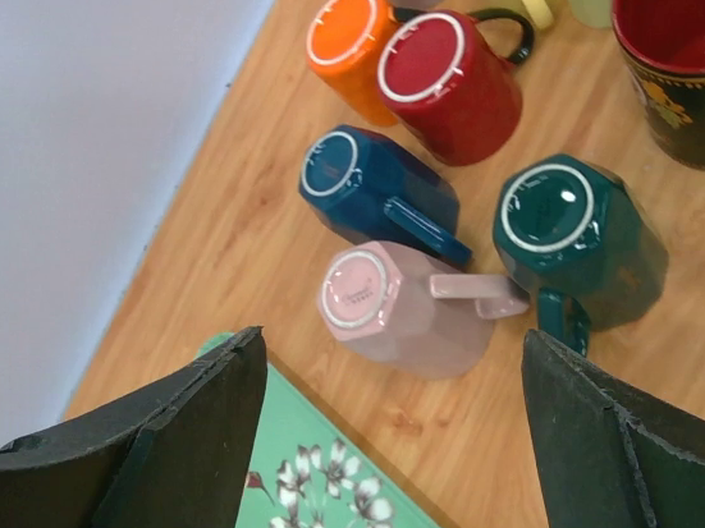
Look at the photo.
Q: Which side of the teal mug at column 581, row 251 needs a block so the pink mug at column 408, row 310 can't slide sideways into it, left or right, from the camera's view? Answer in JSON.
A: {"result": "left"}
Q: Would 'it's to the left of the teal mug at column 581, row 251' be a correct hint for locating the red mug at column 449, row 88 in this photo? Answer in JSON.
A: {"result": "yes"}
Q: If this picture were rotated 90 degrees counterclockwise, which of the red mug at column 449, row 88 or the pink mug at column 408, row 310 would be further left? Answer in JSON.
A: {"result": "the red mug"}
